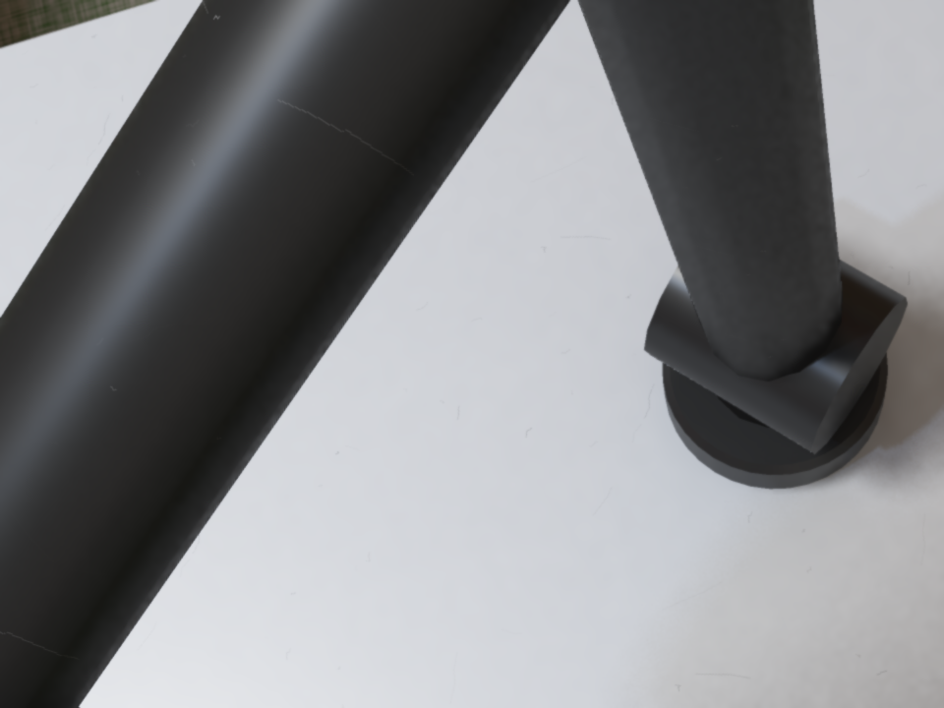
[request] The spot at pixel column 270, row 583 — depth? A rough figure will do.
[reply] 44 inches
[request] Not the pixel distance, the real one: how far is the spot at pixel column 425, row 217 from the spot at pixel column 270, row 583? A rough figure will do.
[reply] 9 inches
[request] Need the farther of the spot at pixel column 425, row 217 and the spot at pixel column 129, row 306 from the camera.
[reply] The spot at pixel column 425, row 217
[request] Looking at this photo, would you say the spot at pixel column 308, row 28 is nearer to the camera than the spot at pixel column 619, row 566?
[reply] Yes
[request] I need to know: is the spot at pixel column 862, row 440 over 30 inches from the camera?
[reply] Yes
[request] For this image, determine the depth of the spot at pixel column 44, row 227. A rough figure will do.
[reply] 47 inches
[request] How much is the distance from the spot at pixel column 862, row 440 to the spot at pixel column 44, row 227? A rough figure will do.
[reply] 18 inches
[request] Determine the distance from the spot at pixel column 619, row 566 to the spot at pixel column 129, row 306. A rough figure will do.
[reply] 26 inches
